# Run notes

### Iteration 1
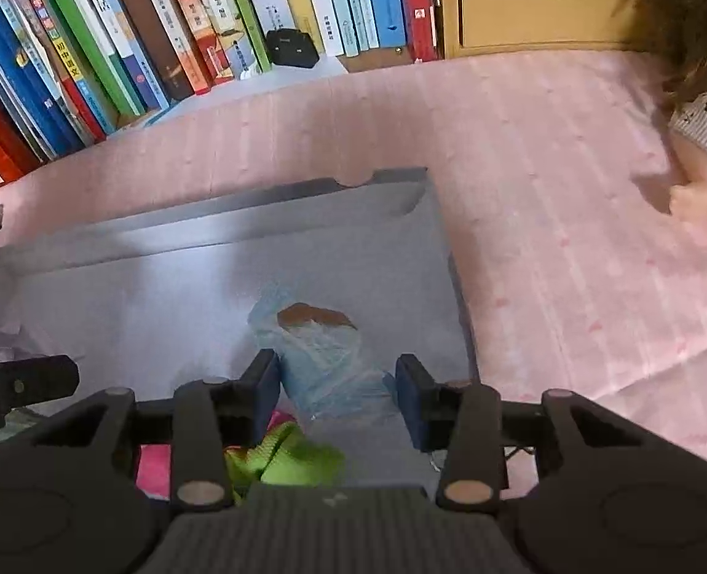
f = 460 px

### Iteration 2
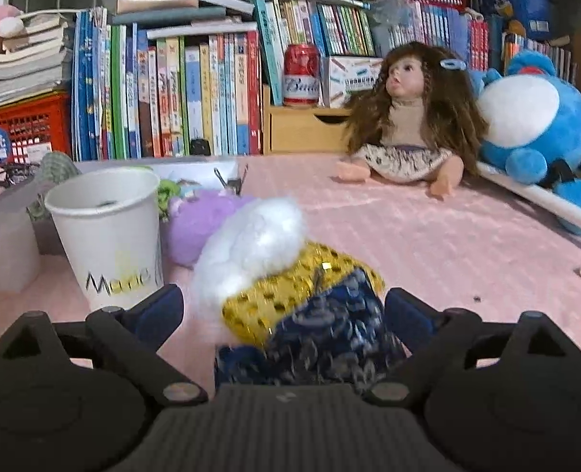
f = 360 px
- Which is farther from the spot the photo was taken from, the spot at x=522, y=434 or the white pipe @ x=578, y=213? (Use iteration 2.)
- the white pipe @ x=578, y=213
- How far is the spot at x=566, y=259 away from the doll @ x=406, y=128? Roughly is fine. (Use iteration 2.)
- roughly 295 mm
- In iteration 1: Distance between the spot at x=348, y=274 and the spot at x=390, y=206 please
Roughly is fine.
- roughly 41 mm
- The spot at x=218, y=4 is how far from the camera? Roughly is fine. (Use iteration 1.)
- roughly 288 mm
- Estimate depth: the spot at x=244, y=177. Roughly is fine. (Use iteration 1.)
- roughly 280 mm
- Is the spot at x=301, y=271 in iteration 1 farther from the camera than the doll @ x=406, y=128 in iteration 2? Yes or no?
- no
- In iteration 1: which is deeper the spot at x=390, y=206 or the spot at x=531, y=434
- the spot at x=390, y=206
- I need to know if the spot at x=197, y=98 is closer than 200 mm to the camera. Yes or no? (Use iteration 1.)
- no
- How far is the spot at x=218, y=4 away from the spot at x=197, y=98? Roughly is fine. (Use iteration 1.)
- roughly 86 mm
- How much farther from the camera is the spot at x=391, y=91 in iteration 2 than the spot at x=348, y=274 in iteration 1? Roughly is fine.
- 266 mm
